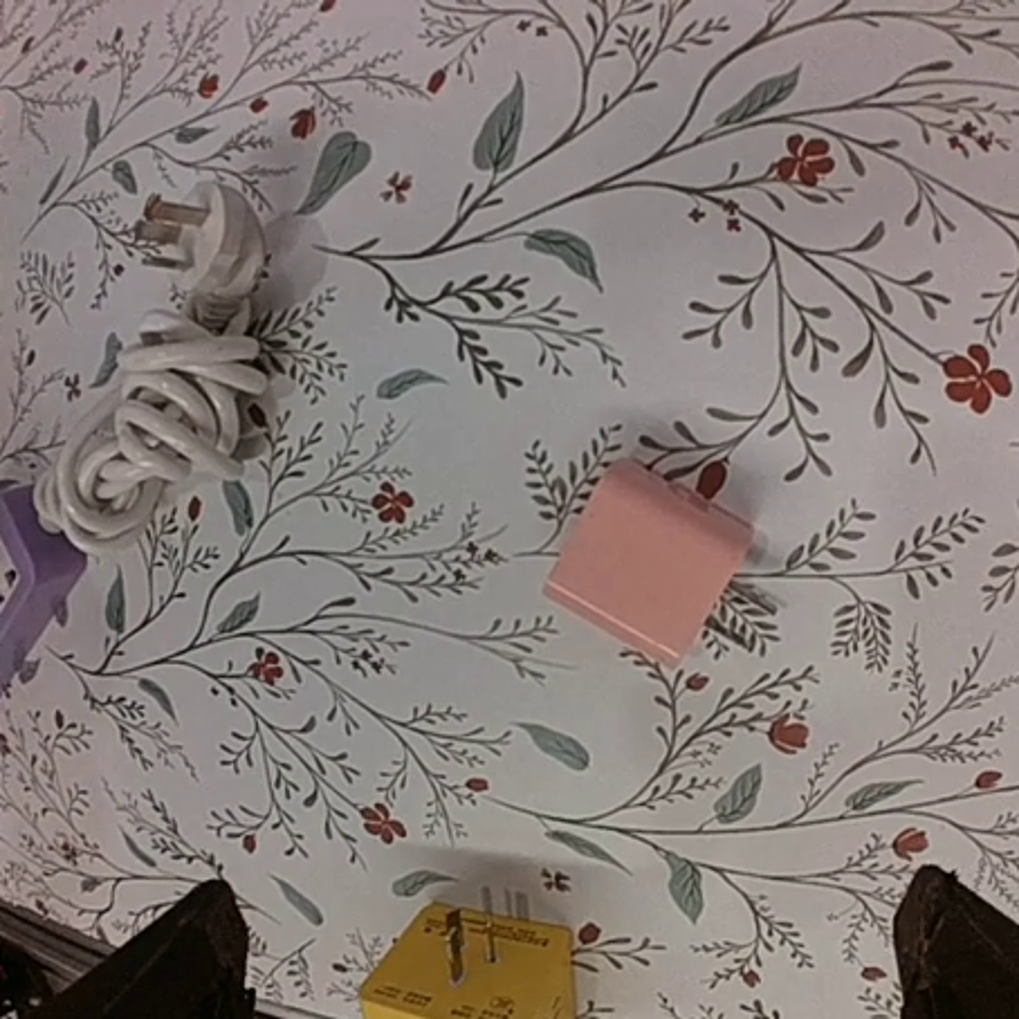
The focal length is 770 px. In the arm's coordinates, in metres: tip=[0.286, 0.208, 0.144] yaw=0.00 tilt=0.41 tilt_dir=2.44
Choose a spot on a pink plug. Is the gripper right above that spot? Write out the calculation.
Pink plug: at (645, 566)
Going straight down, the gripper lands at: (713, 636)
Error right in the image: about -0.015 m
Error up in the image: about 0.026 m
Image right, in the arm's axes = (cos(yaw), sin(yaw)) = (cos(0.00), sin(0.00)) = (1.000, 0.000)
Image up, in the arm's axes = (-sin(yaw), cos(yaw)) = (0.000, 1.000)
Move = error right * image right + error up * image up = -0.015 * (1.000, 0.000) + 0.026 * (0.000, 1.000) = (-0.015, 0.026) m
New position = tip + move = (0.286, 0.208) + (-0.015, 0.026) = (0.271, 0.234) m
Distance to move = sqrt((-0.015)^2 + 0.026^2) = 0.030 m
Lined up (within 0.02 m)? 0.030 >= 0.02, so no
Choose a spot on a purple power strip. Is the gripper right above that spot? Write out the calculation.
Purple power strip: at (16, 571)
Going straight down, the gripper lands at: (713, 636)
Error right in the image: about -0.284 m
Error up in the image: about 0.011 m
Image right, in the arm's axes = (cos(yaw), sin(yaw)) = (cos(0.00), sin(0.00)) = (1.000, 0.000)
Image up, in the arm's axes = (-sin(yaw), cos(yaw)) = (0.000, 1.000)
Move = error right * image right + error up * image up = -0.284 * (1.000, 0.000) + 0.011 * (0.000, 1.000) = (-0.284, 0.011) m
New position = tip + move = (0.286, 0.208) + (-0.284, 0.011) = (0.002, 0.219) m
Distance to move = sqrt((-0.284)^2 + 0.011^2) = 0.284 m
Lined up (within 0.02 m)? 0.284 >= 0.02, so no
